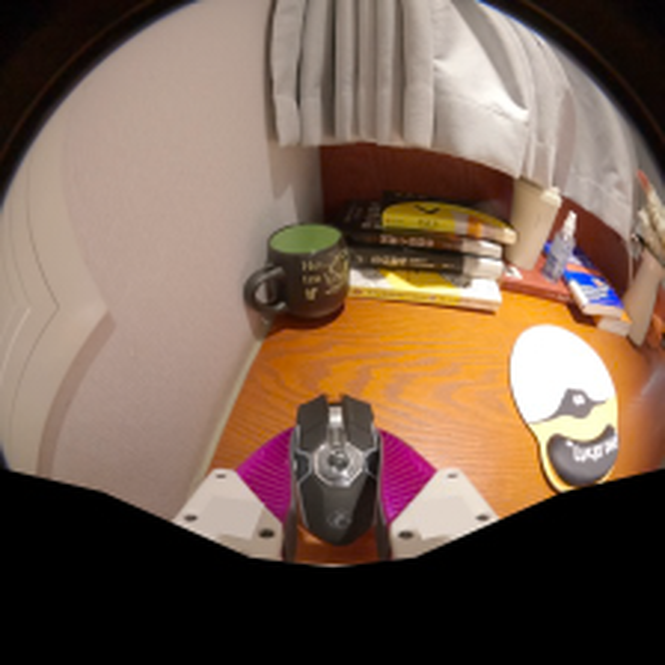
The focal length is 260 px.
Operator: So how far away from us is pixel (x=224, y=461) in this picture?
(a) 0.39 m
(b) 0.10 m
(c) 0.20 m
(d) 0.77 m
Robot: c
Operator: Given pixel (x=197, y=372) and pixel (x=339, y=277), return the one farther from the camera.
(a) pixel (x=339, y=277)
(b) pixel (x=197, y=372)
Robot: a
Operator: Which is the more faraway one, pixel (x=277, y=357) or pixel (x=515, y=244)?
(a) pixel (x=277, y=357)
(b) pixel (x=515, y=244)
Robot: b
